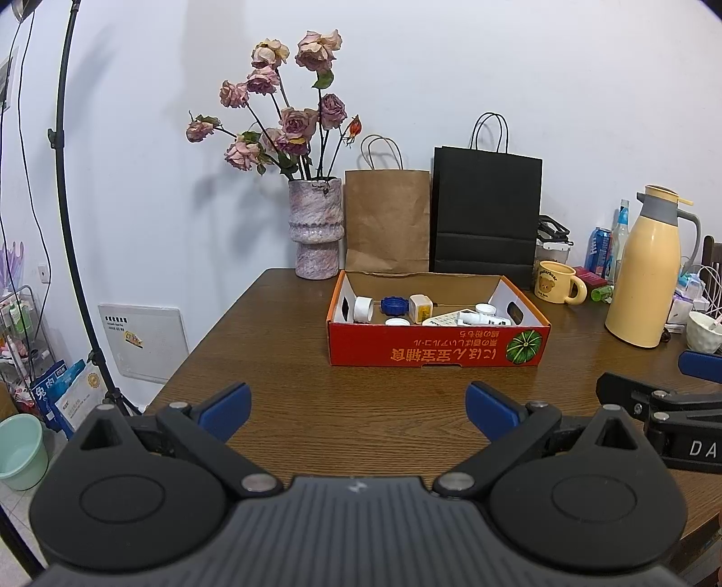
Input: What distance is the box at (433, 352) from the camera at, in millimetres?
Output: ~457 millimetres.
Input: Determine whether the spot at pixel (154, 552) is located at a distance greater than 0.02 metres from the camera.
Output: Yep.
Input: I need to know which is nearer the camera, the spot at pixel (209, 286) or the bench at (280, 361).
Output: The bench at (280, 361).
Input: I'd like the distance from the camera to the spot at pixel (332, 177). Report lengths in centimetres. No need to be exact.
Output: ~77 centimetres.
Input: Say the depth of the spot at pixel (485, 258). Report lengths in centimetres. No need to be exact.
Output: ~75 centimetres.
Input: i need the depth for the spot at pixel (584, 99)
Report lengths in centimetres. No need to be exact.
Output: ~65 centimetres.
